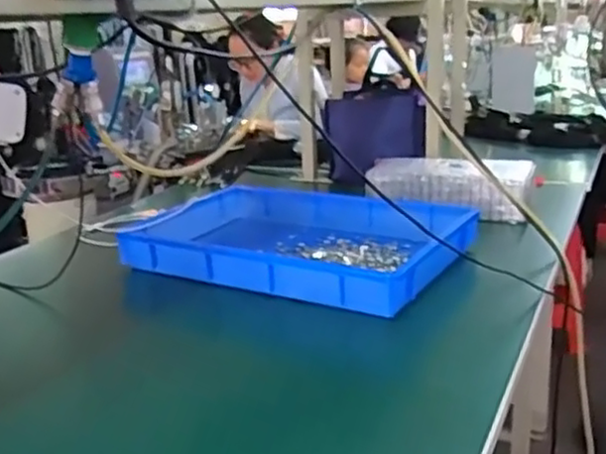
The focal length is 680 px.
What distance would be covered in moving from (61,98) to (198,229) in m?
0.603

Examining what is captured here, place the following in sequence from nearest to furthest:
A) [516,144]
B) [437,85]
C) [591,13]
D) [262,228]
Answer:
1. [262,228]
2. [437,85]
3. [516,144]
4. [591,13]

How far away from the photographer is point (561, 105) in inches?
92.38

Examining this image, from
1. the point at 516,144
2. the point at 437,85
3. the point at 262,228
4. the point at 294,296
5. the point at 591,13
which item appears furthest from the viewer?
the point at 591,13

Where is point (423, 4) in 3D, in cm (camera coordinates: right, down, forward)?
(25.8, -48.0, 148.2)

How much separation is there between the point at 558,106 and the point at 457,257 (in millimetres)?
1463

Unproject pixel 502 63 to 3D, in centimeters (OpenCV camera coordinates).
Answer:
(71.5, -58.5, 247.4)

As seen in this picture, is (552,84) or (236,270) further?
(552,84)

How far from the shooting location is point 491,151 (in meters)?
2.071

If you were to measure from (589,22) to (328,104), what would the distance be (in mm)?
1202

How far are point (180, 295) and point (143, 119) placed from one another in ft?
3.714

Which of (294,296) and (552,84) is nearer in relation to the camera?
(294,296)

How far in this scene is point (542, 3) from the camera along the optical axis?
2384mm

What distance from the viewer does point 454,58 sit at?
5.515ft

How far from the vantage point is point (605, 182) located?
256.2 cm

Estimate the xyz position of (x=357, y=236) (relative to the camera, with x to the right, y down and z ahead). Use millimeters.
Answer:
(101, 18, 1274)

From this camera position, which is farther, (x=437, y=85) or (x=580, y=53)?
(x=580, y=53)

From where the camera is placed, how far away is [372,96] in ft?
5.389

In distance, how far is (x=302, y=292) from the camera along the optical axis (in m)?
1.004

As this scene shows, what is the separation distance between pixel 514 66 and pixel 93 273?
168.0cm

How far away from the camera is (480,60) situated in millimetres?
2600

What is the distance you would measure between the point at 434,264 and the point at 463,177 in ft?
1.251

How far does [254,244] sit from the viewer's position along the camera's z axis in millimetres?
1367
